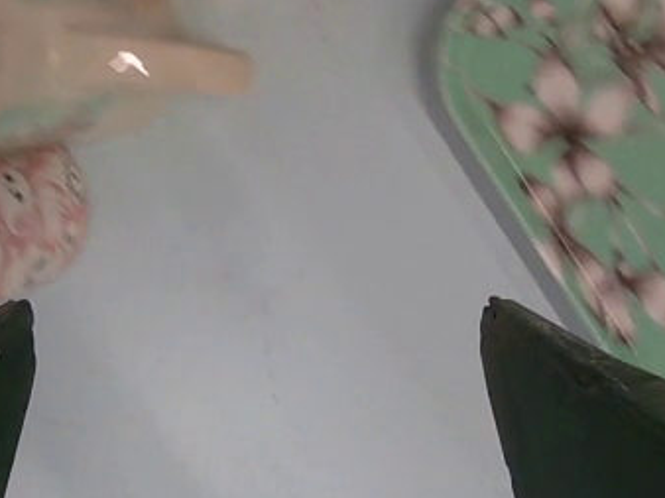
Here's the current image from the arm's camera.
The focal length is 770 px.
(1) Seen from the wrist camera, should the robot steer its gripper left or right to retreat from the handle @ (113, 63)?
[A] left
[B] right
Solution: [B] right
(2) If the gripper must move toward the handle, should it shift left or right in this view?
[A] left
[B] right
Solution: [A] left
